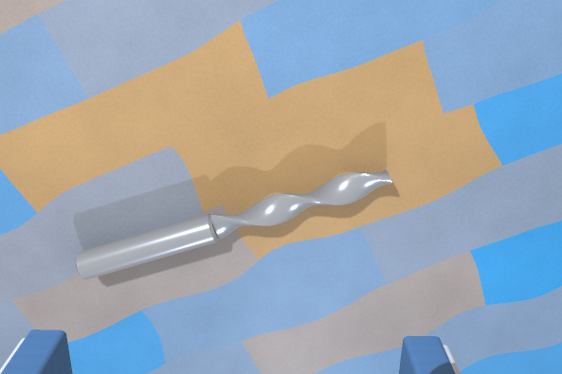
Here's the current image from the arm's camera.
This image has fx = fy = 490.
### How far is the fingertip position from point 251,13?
104 mm in a straight line.

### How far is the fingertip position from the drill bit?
77 mm in a straight line.

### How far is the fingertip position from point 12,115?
118 mm in a straight line.

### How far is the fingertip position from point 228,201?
84 mm in a straight line.

